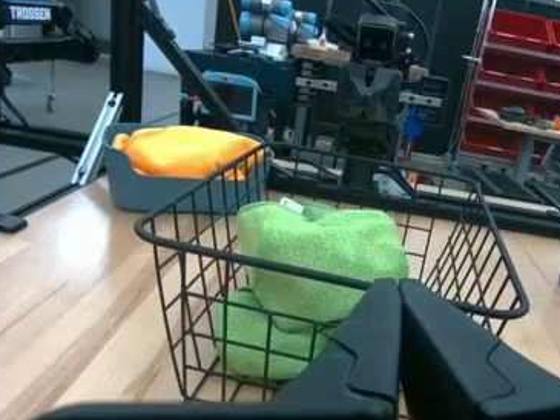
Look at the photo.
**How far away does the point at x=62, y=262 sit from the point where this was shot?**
486 millimeters.

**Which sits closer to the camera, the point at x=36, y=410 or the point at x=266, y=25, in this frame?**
The point at x=36, y=410.

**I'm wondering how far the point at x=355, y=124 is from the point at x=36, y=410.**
519 millimeters.

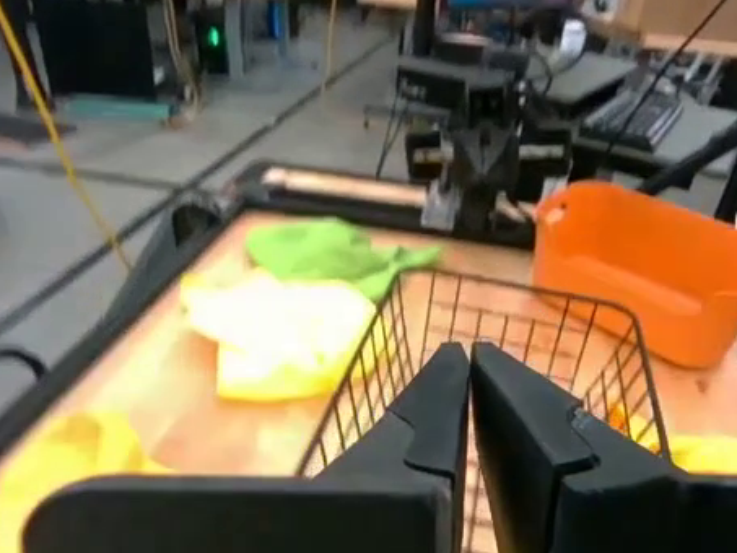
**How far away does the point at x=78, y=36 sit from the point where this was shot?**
4637 millimeters.

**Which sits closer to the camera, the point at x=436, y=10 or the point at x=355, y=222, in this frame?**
The point at x=355, y=222.

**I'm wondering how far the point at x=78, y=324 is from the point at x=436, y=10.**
1932 millimeters.

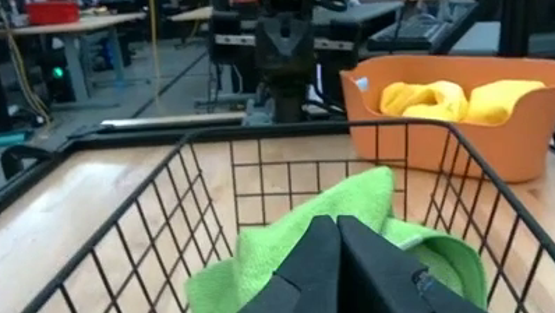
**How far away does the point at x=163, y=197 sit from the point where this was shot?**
595 millimeters.

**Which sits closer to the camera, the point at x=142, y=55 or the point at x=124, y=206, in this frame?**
The point at x=124, y=206.

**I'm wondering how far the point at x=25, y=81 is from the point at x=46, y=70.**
398 millimeters.

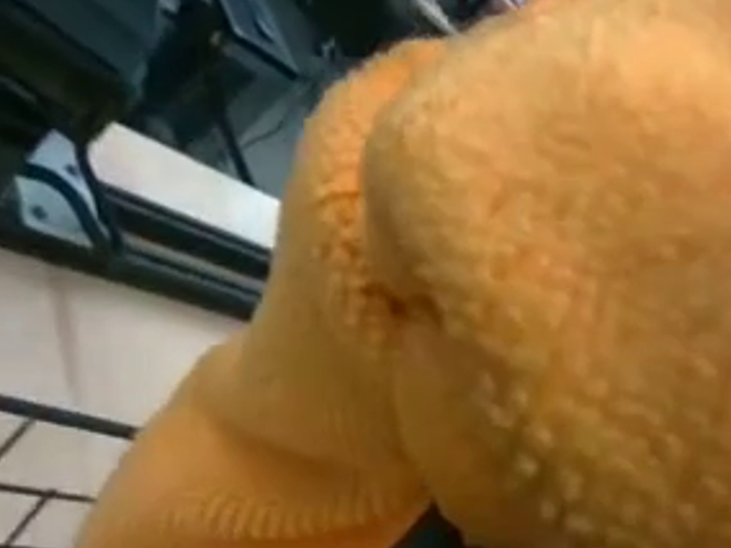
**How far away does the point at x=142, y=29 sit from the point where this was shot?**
433 millimeters.

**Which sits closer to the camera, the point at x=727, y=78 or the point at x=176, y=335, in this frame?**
The point at x=727, y=78.

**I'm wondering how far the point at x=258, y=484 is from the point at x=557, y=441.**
50 millimeters.

